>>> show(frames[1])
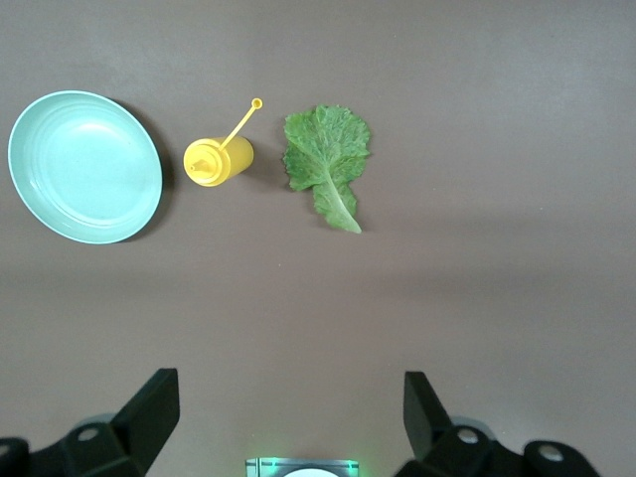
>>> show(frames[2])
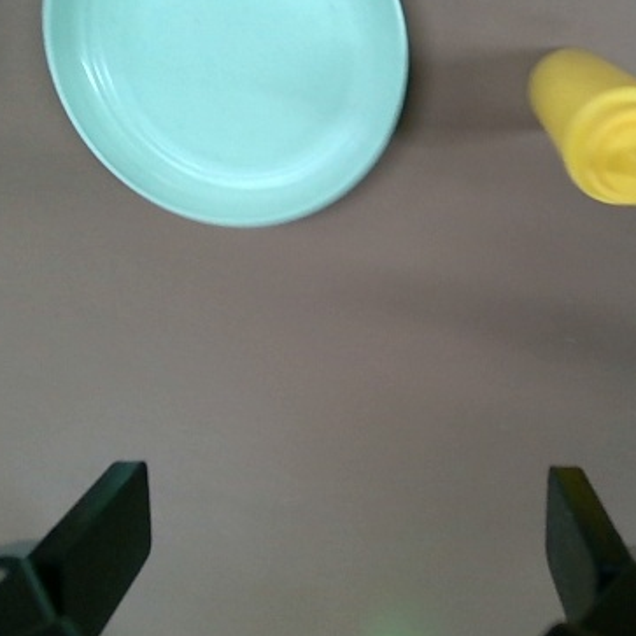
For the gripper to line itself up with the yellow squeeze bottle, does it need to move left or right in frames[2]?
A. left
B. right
B
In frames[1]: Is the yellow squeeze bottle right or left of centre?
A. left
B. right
A
